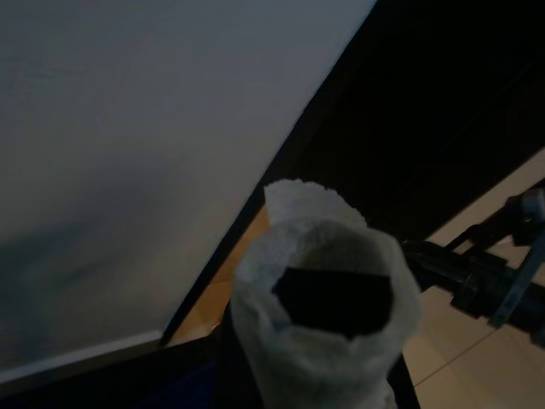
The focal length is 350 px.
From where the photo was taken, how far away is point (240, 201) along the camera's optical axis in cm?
45.4

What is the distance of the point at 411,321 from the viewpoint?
8.2cm

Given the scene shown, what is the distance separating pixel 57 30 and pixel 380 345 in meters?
0.237

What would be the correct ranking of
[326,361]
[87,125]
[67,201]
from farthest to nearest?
[67,201] > [87,125] > [326,361]

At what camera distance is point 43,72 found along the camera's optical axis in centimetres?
21.7

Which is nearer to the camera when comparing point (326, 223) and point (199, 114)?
point (326, 223)

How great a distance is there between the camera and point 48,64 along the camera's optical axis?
8.46 inches

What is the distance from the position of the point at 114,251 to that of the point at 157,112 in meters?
0.217

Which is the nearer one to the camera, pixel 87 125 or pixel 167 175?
pixel 87 125

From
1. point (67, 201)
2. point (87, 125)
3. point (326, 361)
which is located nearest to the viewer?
point (326, 361)

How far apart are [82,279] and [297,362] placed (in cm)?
44.3

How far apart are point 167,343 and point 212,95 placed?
645 mm

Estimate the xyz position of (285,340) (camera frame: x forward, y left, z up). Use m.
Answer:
(0.078, -0.002, -0.031)

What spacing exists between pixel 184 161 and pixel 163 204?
6.9 cm

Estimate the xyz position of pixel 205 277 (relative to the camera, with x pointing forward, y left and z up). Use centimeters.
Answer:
(58.6, 12.0, -12.7)

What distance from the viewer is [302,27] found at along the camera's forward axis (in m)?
0.274

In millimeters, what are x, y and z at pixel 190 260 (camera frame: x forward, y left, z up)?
(523, 130, -88)

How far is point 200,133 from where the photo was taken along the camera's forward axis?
1.057ft

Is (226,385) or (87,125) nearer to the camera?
(226,385)

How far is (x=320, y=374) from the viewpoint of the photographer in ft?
0.246

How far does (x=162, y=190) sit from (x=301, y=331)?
0.317 m

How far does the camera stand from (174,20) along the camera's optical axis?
0.744 ft

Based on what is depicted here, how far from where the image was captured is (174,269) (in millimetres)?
526
